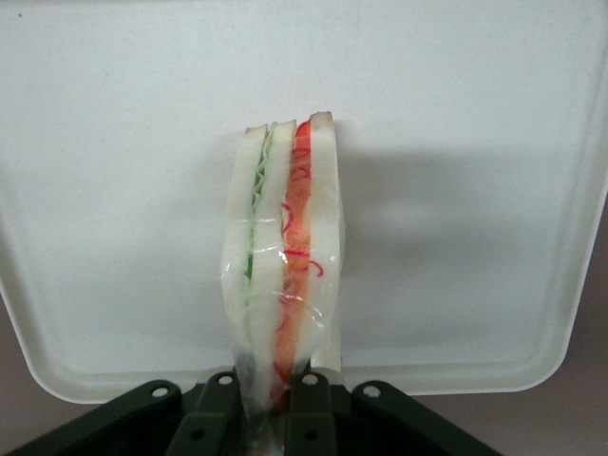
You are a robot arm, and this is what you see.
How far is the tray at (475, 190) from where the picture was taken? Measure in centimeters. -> around 22.4 centimeters
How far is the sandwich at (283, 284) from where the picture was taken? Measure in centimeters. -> around 13.5 centimeters
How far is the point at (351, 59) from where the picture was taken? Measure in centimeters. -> around 19.9 centimeters
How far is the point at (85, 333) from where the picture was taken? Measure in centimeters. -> around 26.3 centimeters
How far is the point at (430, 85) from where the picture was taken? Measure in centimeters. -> around 20.4 centimeters
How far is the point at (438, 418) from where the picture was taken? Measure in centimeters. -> around 9.8 centimeters
